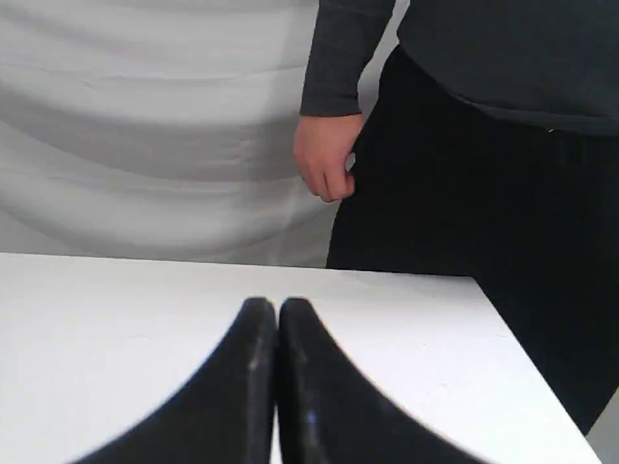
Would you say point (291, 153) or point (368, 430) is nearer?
point (368, 430)

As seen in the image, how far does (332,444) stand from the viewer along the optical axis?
66mm

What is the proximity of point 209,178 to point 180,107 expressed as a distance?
167 millimetres

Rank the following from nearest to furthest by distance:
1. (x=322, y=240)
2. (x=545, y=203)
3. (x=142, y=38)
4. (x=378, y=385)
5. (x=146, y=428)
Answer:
(x=146, y=428), (x=378, y=385), (x=545, y=203), (x=142, y=38), (x=322, y=240)

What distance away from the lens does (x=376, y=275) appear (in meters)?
0.708

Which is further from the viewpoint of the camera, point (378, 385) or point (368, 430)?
point (378, 385)

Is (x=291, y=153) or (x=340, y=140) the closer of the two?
(x=340, y=140)

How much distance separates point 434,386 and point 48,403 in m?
0.314

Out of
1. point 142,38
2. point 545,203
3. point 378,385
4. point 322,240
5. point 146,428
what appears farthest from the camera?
point 322,240

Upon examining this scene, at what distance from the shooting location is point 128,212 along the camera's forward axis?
128.6 centimetres

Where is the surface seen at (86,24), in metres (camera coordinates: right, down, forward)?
(-0.444, -0.413, 1.132)

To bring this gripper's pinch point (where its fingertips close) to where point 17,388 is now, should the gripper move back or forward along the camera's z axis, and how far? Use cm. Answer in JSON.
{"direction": "forward", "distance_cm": 34.5}

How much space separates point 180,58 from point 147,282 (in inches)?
26.05

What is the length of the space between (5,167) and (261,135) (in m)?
0.563

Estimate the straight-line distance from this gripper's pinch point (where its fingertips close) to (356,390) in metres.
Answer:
0.043

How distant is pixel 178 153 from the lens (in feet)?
4.025

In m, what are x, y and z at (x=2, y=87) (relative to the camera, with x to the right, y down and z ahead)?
(-0.633, -0.298, 1.169)

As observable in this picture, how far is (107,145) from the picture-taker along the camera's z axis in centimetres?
121.7

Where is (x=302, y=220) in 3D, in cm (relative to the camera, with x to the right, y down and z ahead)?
(-1.7, -2.7, 132.5)

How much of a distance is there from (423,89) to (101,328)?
1.444 ft

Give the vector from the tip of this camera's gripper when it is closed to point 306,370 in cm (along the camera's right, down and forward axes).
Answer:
(0.6, -0.3, -3.5)

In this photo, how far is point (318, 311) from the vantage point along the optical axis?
61.5cm

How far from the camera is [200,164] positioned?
1240 millimetres

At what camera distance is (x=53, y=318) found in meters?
0.562

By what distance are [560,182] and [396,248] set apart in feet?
0.694

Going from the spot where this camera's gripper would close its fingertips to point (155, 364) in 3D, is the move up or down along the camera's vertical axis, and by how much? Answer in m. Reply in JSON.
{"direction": "down", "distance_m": 0.092}

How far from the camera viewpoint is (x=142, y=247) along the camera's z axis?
1.328 metres
